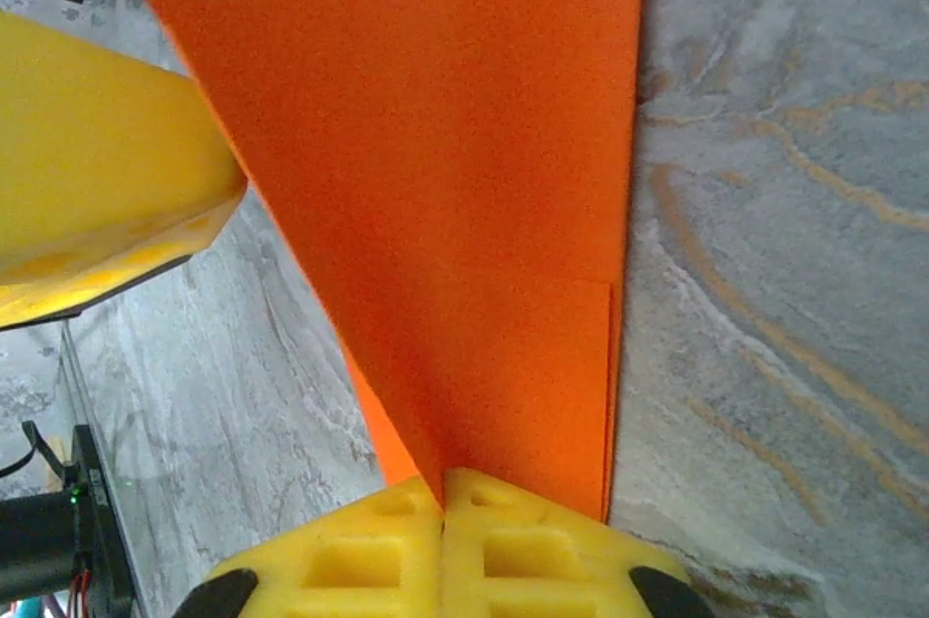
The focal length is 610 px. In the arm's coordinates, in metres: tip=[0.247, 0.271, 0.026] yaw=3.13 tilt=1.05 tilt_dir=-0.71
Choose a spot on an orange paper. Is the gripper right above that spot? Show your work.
Orange paper: pixel (411, 68)
Spot straight below the gripper: (497, 492)
Error right in the picture ≈ 0.008 m, ignoring height (the point only appears left of the landing spot because of the viewpoint)
Error up in the picture ≈ 0.064 m
Picture right, in the arm's axes = (cos(yaw), sin(yaw)) = (cos(3.13), sin(3.13)) = (-1.000, 0.012)
Picture up, in the arm's axes = (-sin(yaw), cos(yaw)) = (-0.012, -1.000)
Move = error right × picture right + error up × picture up = 0.008 × (-1.000, 0.012) + 0.064 × (-0.012, -1.000) = (-0.009, -0.064) m
Target = tip + move = (0.247, 0.271) + (-0.009, -0.064) = (0.238, 0.207) m
Length of the move = √((-0.009)² + (-0.064)²) = 0.065 m
Lined up (within 0.02 m)? 0.065 ≥ 0.02, so no
